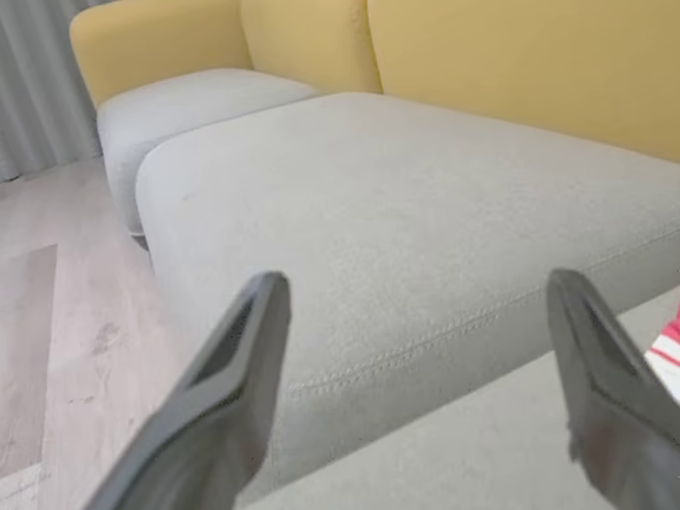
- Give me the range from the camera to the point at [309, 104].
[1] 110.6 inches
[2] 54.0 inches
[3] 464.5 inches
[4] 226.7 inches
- [2] 54.0 inches
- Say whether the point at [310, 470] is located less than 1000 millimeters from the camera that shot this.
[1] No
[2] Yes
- [2] Yes
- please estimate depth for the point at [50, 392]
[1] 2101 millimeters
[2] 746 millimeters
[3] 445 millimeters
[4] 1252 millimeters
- [4] 1252 millimeters
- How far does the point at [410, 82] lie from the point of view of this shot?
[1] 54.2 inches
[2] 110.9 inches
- [1] 54.2 inches
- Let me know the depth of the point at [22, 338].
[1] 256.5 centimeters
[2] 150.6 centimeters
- [2] 150.6 centimeters
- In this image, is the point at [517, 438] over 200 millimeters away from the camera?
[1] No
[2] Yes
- [2] Yes
